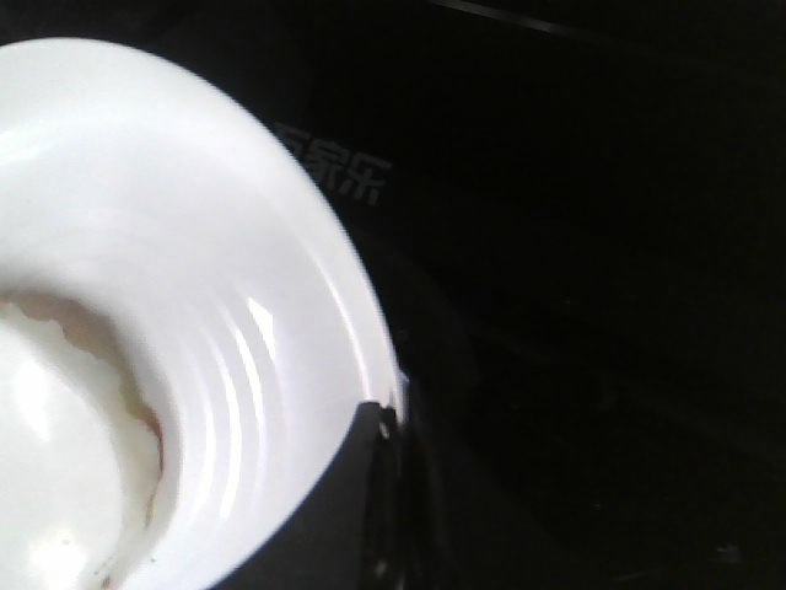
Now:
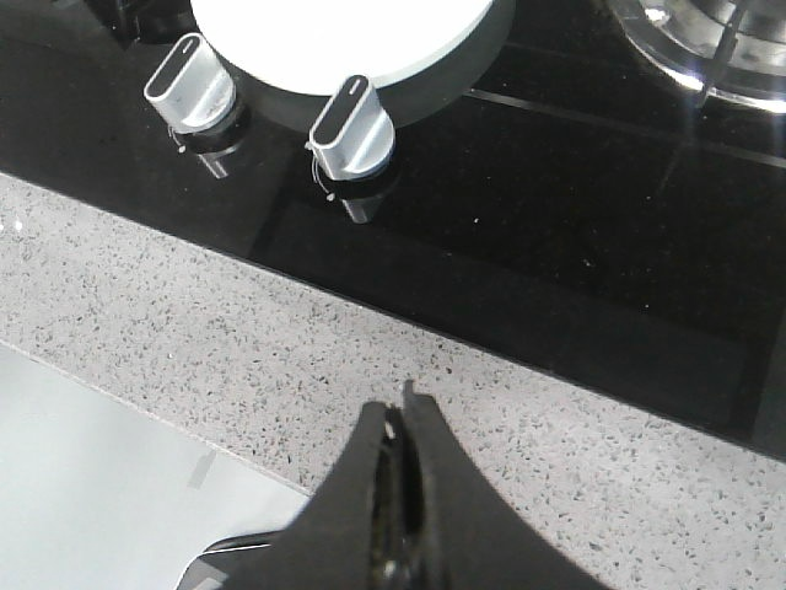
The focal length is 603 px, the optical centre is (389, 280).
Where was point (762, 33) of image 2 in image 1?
out of view
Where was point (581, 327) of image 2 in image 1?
out of view
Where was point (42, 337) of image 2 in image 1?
out of view
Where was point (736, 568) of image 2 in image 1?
out of view
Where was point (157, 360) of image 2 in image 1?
out of view
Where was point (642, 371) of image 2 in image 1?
out of view
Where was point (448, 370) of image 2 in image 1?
out of view
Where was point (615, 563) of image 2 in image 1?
out of view
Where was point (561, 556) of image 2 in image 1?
on the gripper
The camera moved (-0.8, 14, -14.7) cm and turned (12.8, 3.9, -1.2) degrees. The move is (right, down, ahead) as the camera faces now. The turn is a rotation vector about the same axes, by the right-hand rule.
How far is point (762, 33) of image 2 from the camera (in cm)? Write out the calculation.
Same point in image 1: out of view, so can't triangulate
Depth ~ 28.5 cm
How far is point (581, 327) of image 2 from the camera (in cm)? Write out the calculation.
Same point in image 1: out of view, so can't triangulate
Depth ~ 26.3 cm
